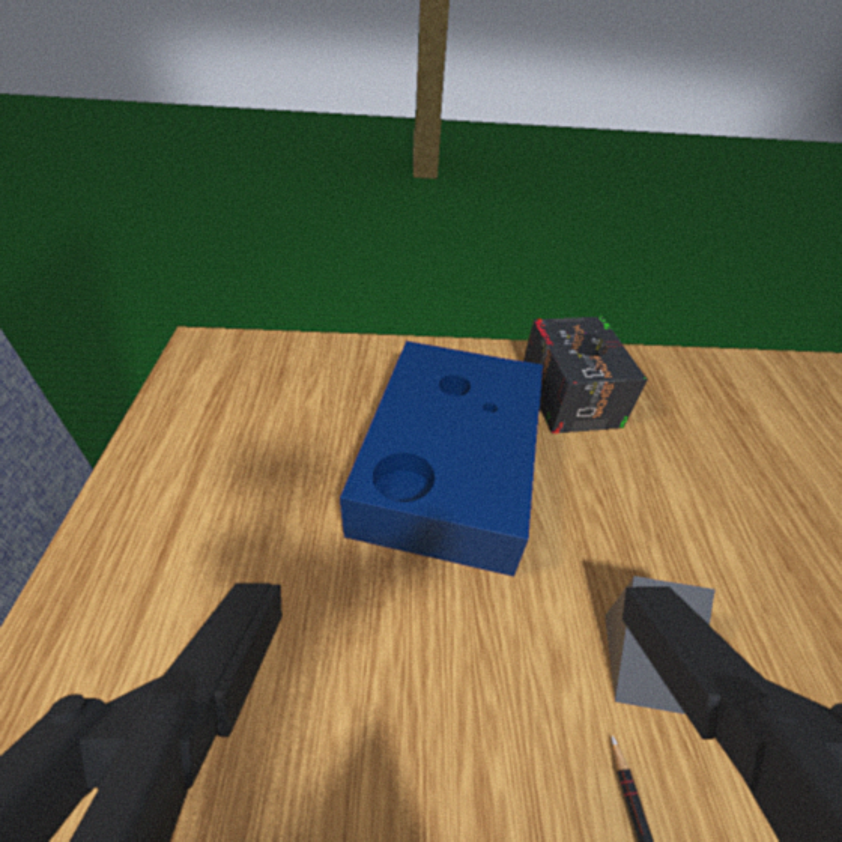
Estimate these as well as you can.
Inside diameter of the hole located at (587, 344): 3.7 centimetres
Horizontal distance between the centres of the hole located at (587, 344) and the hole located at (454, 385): 13.9 centimetres
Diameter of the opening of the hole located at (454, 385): 2.8 centimetres
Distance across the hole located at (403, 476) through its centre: 4.5 centimetres
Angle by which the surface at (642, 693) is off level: 46°
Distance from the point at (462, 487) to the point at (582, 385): 15.5 centimetres
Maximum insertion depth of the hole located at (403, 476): 2.1 centimetres
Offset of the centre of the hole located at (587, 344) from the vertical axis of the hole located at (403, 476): 23.1 centimetres
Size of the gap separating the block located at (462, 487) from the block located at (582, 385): 0.7 centimetres
